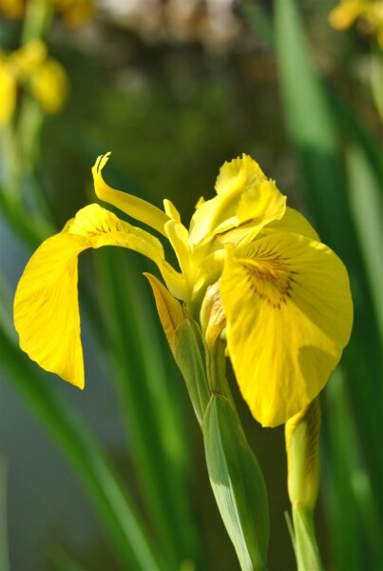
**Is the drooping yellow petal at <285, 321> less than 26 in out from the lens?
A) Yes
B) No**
A) Yes

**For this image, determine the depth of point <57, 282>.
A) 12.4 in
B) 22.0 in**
A) 12.4 in

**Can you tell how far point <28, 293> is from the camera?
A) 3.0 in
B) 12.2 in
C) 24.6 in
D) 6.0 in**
B) 12.2 in

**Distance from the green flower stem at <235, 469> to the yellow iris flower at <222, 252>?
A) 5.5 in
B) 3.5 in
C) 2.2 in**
C) 2.2 in

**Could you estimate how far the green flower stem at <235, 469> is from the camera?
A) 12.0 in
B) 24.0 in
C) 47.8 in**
A) 12.0 in

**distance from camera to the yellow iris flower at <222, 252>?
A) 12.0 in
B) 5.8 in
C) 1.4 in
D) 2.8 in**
A) 12.0 in

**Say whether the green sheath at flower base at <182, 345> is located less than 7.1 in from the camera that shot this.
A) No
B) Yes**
A) No

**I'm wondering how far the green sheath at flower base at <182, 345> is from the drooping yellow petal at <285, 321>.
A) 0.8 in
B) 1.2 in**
B) 1.2 in

